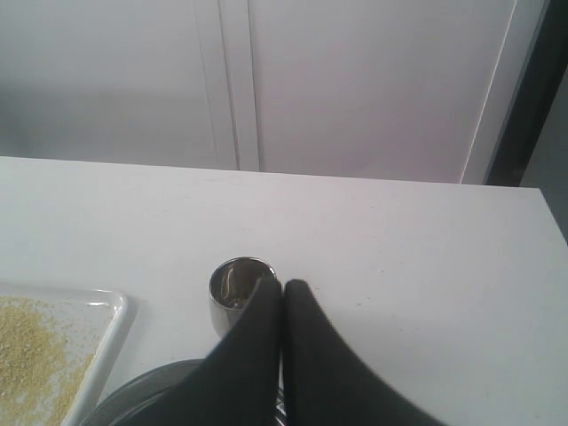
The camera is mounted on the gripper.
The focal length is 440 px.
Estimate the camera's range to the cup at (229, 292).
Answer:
about 0.480 m
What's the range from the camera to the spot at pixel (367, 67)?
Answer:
about 1.024 m
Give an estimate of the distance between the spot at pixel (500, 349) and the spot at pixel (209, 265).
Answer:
about 0.350 m
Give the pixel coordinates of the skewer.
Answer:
no skewer visible
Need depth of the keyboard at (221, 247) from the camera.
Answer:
can't see any keyboard
